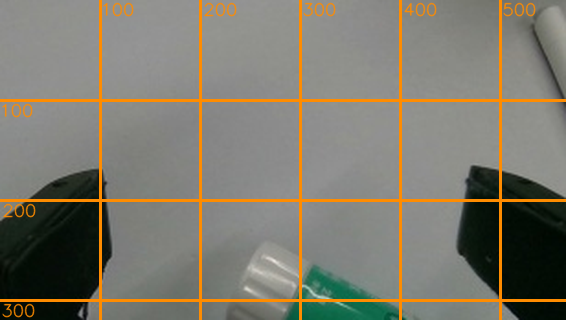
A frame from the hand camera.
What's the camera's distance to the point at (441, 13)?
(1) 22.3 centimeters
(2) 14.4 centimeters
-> (1) 22.3 centimeters
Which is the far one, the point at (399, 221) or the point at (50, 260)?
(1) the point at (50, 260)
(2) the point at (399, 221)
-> (2) the point at (399, 221)
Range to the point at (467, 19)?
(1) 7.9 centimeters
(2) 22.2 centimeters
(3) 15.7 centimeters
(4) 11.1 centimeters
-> (2) 22.2 centimeters
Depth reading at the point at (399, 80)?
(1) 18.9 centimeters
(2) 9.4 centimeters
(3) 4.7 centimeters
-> (1) 18.9 centimeters
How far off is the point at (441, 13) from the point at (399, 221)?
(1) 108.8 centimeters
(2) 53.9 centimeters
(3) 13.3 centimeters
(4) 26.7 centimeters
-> (3) 13.3 centimeters
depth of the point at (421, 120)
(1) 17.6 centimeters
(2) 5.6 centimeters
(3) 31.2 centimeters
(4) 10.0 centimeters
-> (1) 17.6 centimeters
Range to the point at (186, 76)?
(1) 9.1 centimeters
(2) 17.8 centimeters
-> (2) 17.8 centimeters
